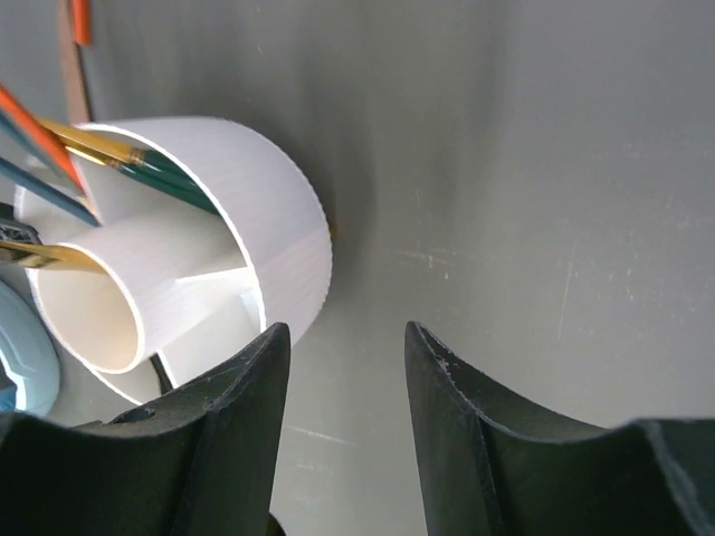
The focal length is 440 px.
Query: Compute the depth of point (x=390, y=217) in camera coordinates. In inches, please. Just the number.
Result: 9.7
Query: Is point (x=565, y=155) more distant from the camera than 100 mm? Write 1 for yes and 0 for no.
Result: 1
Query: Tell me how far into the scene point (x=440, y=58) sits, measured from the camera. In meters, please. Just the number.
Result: 0.208
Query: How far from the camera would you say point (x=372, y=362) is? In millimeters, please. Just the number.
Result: 289
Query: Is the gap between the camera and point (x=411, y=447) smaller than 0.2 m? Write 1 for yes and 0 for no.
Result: 0
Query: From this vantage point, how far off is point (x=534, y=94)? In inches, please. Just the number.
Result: 7.8
